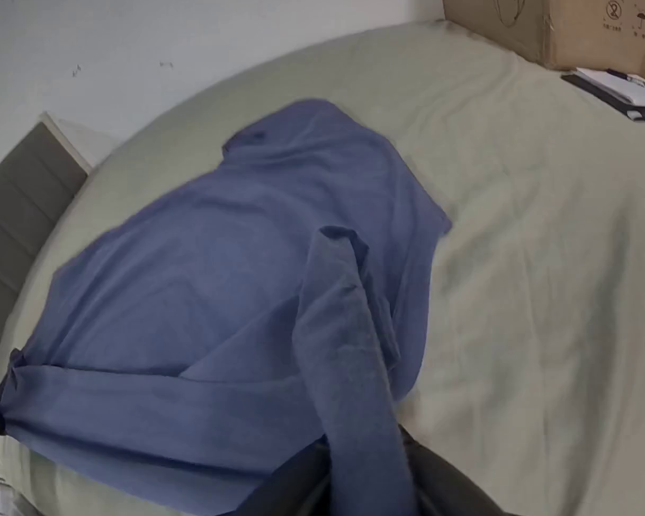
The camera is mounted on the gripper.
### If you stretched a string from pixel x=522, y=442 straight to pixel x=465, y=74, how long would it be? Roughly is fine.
0.49 m

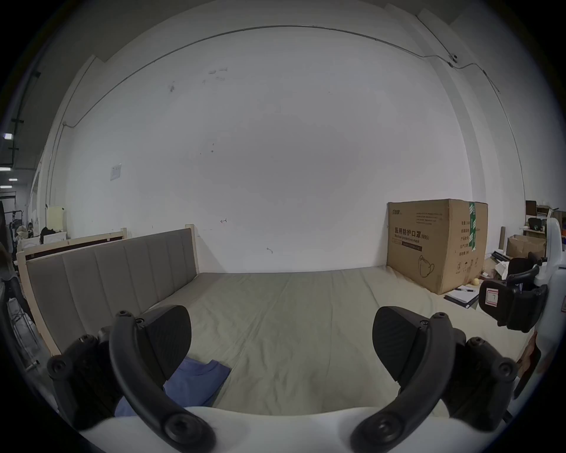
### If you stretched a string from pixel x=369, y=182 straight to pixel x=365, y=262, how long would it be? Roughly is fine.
0.61 m

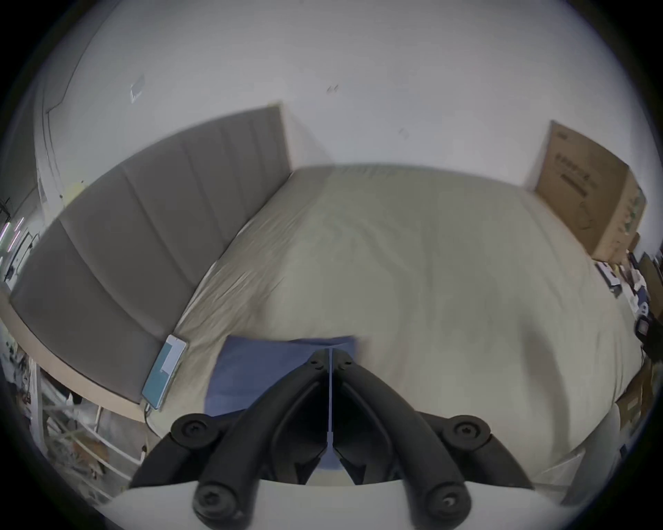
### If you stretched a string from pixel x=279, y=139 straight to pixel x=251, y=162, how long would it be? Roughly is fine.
0.28 m

